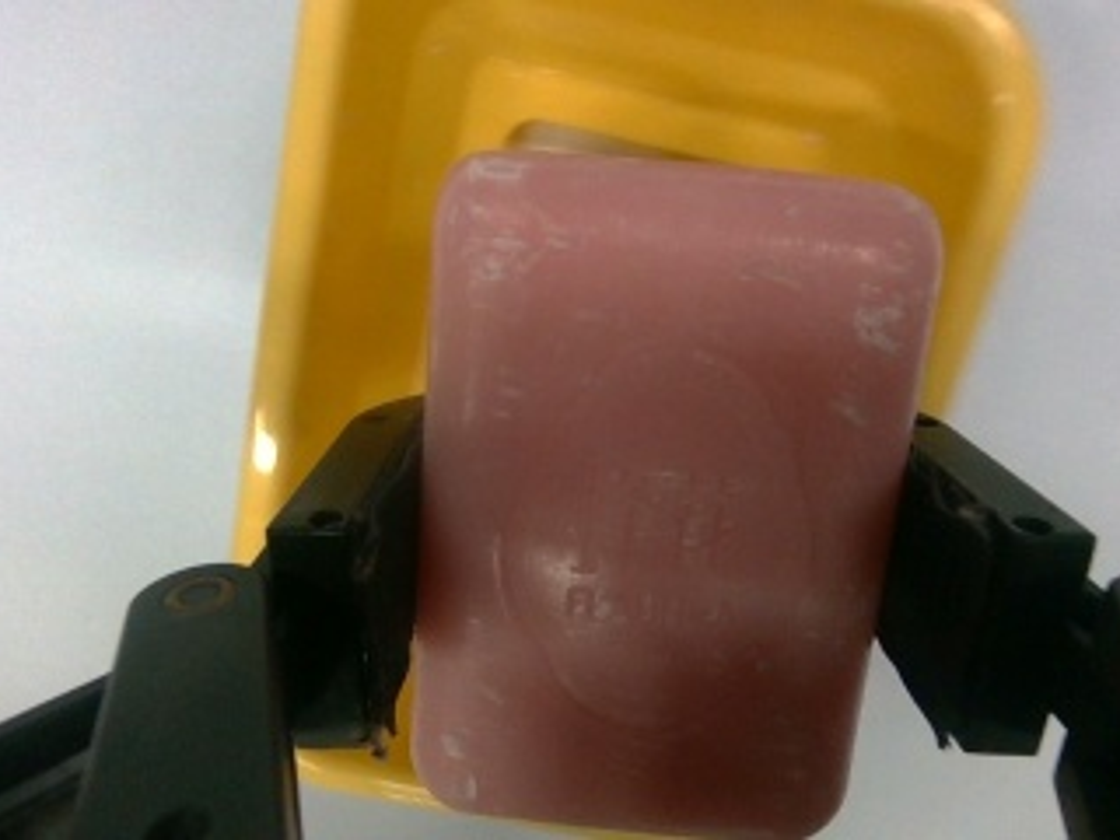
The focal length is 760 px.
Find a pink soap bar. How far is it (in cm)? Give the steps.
Location: (680, 306)
Endpoints: (424, 479), (891, 514)
Apparent size = √((891 - 424)² + (514 - 479)²) = 468 px
True size ≈ 4.5 cm
Distance = focal length · true size / apparent size = 760 · 4.5 / 468 = 7.3 cm
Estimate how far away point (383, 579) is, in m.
0.07
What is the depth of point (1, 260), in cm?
13.8
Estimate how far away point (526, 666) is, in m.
0.07
